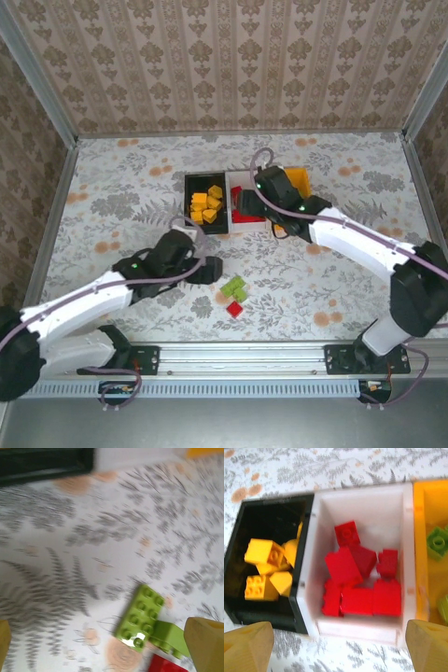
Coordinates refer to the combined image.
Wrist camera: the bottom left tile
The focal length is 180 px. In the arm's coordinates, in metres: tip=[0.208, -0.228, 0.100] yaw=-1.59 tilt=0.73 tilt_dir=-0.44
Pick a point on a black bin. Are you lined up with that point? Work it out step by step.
Black bin: at (17, 466)
Spot straight below the gripper: (65, 614)
Error right in the image ≈ -0.048 m
Error up in the image ≈ 0.120 m
Image right, in the arm's axes = (cos(yaw), sin(yaw)) = (cos(-1.59), sin(-1.59)) = (-0.019, -1.000)
Image up, in the arm's axes = (-sin(yaw), cos(yaw)) = (1.000, -0.019)
Move = error right · image right + error up · image up = -0.048 · (-0.019, -1.000) + 0.120 · (1.000, -0.019) = (0.121, 0.046) m
Goal = tip + move = (0.208, -0.228) + (0.121, 0.046) = (0.329, -0.182) m
Distance to move = √(0.121² + 0.046²) = 0.129 m
Lined up (within 0.02 m)? 0.129 ≥ 0.02, so no
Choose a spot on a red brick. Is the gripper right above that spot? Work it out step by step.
Red brick: at (169, 665)
Spot straight below the gripper: (65, 614)
Error right in the image ≈ 0.103 m
Error up in the image ≈ -0.053 m
Image right, in the arm's axes = (cos(yaw), sin(yaw)) = (cos(-1.59), sin(-1.59)) = (-0.019, -1.000)
Image up, in the arm's axes = (-sin(yaw), cos(yaw)) = (1.000, -0.019)
Move = error right · image right + error up · image up = 0.103 · (-0.019, -1.000) + (-0.053) · (1.000, -0.019) = (-0.055, -0.102) m
Goal = tip + move = (0.208, -0.228) + (-0.055, -0.102) = (0.153, -0.330) m
Distance to move = √((-0.055)² + (-0.102)²) = 0.116 m
Lined up (within 0.02 m)? 0.116 ≥ 0.02, so no
